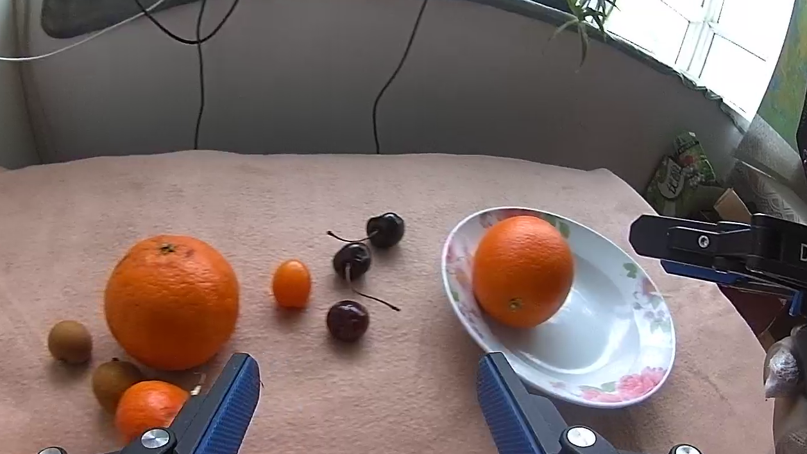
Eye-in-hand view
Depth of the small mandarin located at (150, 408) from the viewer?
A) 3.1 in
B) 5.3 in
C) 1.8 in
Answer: B
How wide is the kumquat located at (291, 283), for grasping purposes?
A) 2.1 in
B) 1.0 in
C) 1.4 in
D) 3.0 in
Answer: B
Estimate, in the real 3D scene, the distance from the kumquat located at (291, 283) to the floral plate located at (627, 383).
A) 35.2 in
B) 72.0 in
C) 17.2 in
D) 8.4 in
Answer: D
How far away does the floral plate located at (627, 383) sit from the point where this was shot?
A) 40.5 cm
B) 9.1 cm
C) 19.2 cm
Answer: C
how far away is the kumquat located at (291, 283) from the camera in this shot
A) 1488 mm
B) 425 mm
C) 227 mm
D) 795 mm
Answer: C
